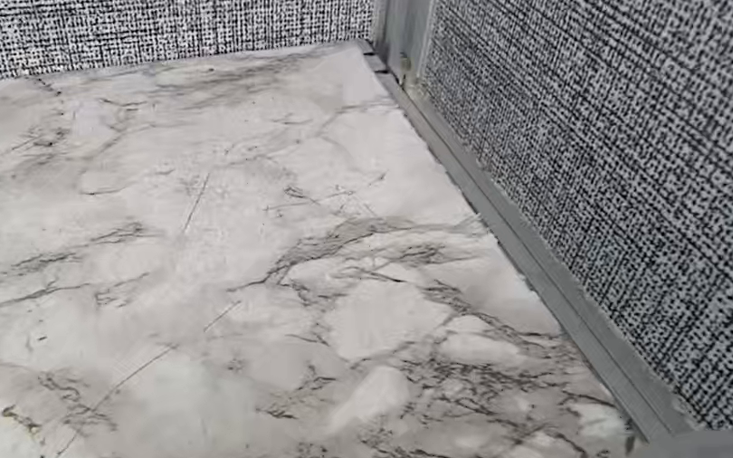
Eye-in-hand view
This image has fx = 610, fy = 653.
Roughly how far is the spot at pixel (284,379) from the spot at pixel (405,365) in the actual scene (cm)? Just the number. 5.1
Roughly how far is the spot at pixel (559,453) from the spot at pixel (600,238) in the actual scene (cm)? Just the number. 15.8
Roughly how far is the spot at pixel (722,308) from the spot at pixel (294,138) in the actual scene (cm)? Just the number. 23.2
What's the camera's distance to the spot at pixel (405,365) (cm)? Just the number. 25.7
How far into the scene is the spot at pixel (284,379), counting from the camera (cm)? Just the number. 24.3
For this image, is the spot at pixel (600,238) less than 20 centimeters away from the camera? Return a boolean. false
